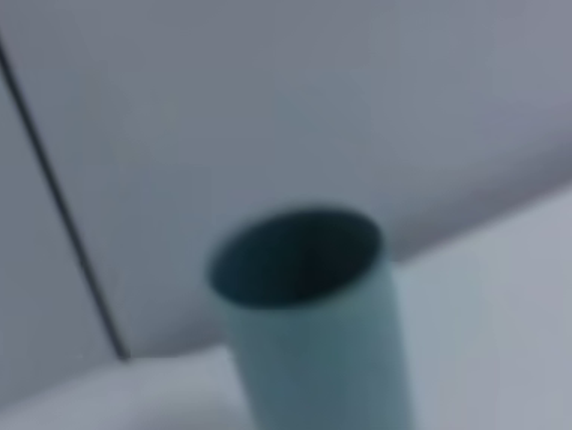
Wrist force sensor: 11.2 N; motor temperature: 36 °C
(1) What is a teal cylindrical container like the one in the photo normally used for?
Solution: It is normally used for holding something, such as a drink.
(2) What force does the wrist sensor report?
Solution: 11.2 N
(3) Which one is farther, camera-wise: the point at (204,18) or the teal tumbler at (314,351)? Reply in plain English.
Solution: Of the point at (204,18) and the teal tumbler at (314,351), the one farther from the camera is the point at (204,18).
(4) Estimate the camera's range to the point at (289,178). In mm, please. Reply in plain English.
Solution: Along the camera's viewing axis, the point at (289,178) is 534 millimeters out.
(5) Could you estimate how far the point at (521,239) is from the camera? In mm, please. Reply in plain English.
Solution: The range from the camera to the point at (521,239) is 564 millimeters.
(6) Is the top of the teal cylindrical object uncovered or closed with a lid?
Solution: Uncovered, with no lid
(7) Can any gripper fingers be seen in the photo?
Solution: No, there are no gripper fingers in view.
